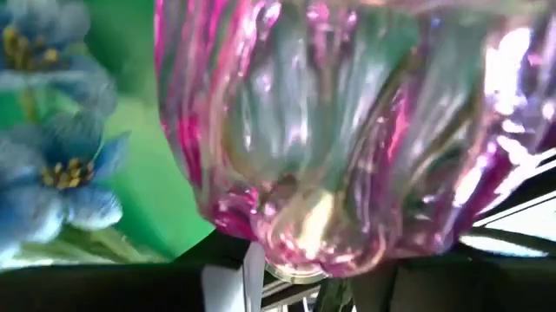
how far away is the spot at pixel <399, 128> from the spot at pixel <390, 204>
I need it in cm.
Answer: Around 1.9 centimeters, point to point.
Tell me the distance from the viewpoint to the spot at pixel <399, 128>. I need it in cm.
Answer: Estimated at 6.4 centimeters.
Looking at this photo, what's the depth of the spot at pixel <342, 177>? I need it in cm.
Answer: Looks like 6.8 centimeters.
